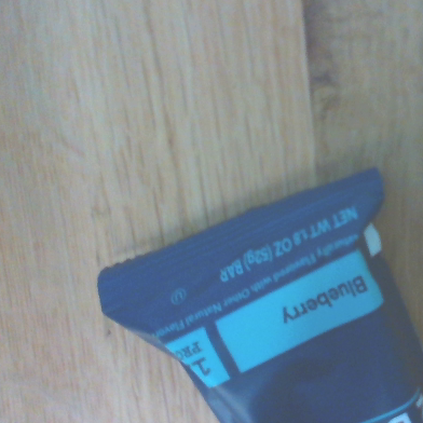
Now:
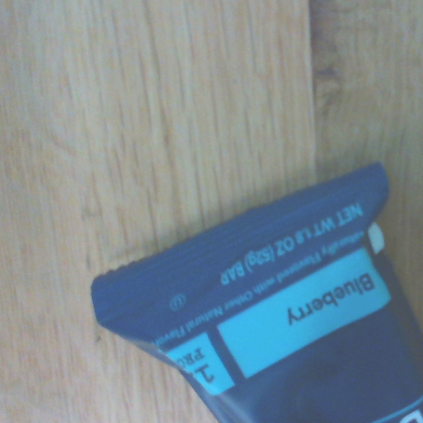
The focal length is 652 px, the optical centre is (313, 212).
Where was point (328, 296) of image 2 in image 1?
[322, 296]
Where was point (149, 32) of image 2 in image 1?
[152, 39]
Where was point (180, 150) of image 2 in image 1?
[183, 153]
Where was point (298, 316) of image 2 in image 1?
[293, 315]
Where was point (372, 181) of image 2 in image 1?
[365, 187]
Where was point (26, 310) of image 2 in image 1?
[40, 305]
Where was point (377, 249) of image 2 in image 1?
[373, 252]
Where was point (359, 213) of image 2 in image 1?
[355, 216]
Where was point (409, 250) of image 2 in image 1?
[407, 253]
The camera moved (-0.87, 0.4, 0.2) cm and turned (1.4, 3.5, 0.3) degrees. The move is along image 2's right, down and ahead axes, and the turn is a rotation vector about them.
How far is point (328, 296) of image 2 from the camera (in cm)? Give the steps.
Same point in image 1: (322, 296)
Lens distortion: small
Without the rotation = (322, 296) rotated by (-1.4, -3.5, -0.3) degrees = (283, 312)
Shift in x = 283 - 328 = -45 px
Pixels from centre = 283 - 313 = -30 px
Depth = (focal length * move right - pixels from centre * move ahead) / shift = (652 * (-0.87) - (-30) * 0.2) / (-45) = (-567.24 - (-6)) / (-45) = -561.24 / (-45) = 12.5 cm
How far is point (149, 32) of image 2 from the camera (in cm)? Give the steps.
Same point in image 1: (152, 39)
Lens distortion: small
Without the rotation = (152, 39) rotated by (-1.4, -3.5, -0.3) degrees = (109, 54)
Shift in x = 109 - 149 = -40 px
Pixels from centre = 109 - 313 = -204 px
Depth = (focal length * move right - pixels from centre * move ahead) / shift = (652 * (-0.87) - (-204) * 0.2) / (-40) = (-567.24 - (-40.8)) / (-40) = -526.44 / (-40) = 13.2 cm
